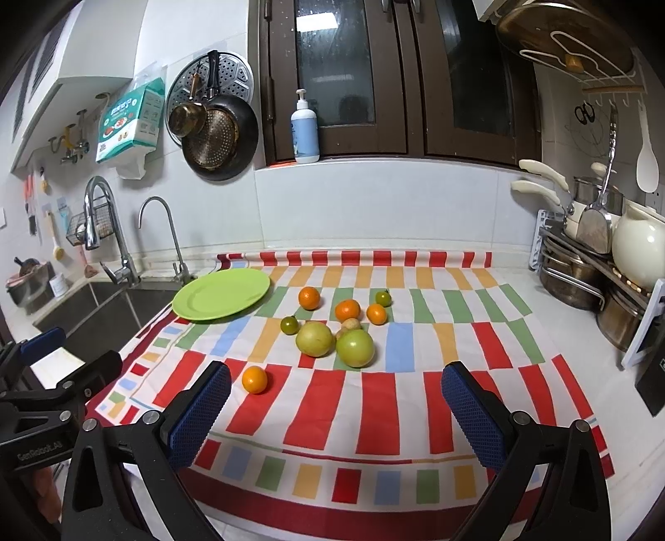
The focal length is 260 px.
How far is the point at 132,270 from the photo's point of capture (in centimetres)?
65.1

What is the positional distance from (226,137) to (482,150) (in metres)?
0.63

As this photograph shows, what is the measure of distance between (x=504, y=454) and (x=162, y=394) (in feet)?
1.26

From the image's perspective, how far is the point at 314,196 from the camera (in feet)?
1.89

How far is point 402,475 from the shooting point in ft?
0.61

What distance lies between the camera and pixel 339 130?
55.2 centimetres

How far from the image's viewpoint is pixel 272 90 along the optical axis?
50.3 centimetres

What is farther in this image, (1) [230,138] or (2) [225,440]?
(1) [230,138]

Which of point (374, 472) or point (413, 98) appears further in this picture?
point (413, 98)

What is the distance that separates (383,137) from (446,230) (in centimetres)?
27.6

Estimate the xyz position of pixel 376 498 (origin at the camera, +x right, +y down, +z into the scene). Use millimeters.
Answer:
(36, 189, 168)

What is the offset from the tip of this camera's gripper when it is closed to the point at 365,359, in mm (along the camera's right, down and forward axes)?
(36, 55, 181)

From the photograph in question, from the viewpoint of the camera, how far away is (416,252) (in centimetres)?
57.8

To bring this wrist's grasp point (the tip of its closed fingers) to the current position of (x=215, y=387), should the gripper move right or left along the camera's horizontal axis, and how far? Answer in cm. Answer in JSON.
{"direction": "left", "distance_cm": 5.0}

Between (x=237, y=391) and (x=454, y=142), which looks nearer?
(x=237, y=391)

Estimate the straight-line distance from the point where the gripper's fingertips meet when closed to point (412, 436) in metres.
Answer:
0.17

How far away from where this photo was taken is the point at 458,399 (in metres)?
0.09

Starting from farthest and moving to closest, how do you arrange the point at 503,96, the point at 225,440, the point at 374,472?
the point at 503,96 > the point at 225,440 > the point at 374,472

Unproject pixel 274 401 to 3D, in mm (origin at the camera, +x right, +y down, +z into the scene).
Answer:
(-75, 138, 281)

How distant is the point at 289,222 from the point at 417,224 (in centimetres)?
30.9

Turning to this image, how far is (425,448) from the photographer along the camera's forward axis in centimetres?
21.0

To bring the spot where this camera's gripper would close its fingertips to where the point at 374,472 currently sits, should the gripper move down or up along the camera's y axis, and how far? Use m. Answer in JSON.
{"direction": "down", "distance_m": 0.140}

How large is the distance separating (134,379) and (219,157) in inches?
19.82

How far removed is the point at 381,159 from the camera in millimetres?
527

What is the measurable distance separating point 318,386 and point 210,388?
231 millimetres

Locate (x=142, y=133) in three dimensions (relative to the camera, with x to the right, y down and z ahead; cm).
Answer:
(-51.3, -40.3, 43.8)

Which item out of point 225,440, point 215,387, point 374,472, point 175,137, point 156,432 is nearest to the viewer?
point 156,432
